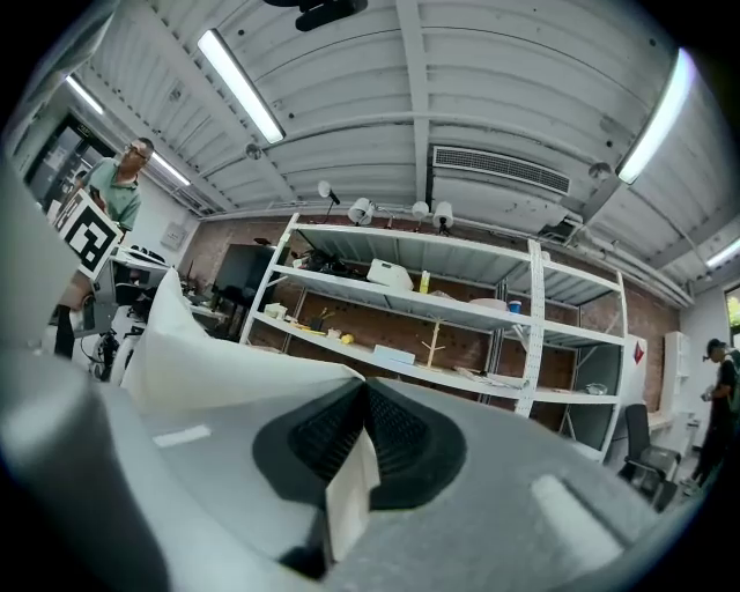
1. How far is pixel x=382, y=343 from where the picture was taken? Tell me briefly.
From the lens, pixel x=382, y=343 is about 157.7 cm away.
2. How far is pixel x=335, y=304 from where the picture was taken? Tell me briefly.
From the lens, pixel x=335, y=304 is about 180.1 cm away.
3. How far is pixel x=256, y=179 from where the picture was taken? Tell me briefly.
From the lens, pixel x=256, y=179 is about 220.9 cm away.
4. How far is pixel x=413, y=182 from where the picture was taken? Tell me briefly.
From the lens, pixel x=413, y=182 is about 172.6 cm away.
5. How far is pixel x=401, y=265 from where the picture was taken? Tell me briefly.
From the lens, pixel x=401, y=265 is about 162.3 cm away.
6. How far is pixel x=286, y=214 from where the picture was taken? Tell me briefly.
From the lens, pixel x=286, y=214 is about 238.4 cm away.
